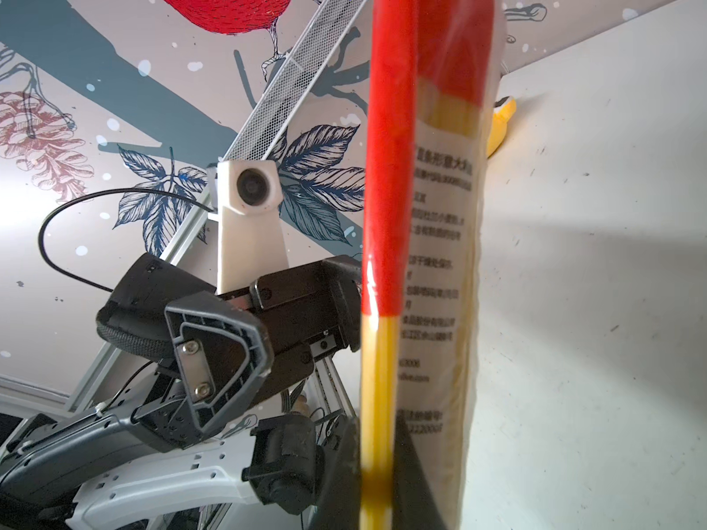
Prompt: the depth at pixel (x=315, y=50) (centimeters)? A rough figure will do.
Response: Roughly 53 centimeters.

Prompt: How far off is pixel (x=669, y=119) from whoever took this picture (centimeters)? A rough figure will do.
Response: Roughly 29 centimeters.

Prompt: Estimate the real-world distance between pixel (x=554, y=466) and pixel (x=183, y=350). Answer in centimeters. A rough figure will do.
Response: Roughly 30 centimeters.

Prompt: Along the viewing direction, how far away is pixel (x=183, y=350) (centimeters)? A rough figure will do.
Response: Roughly 15 centimeters.

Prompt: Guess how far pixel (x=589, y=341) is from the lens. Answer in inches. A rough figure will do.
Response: Roughly 10 inches.

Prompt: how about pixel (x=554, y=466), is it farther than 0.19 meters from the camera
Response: Yes.

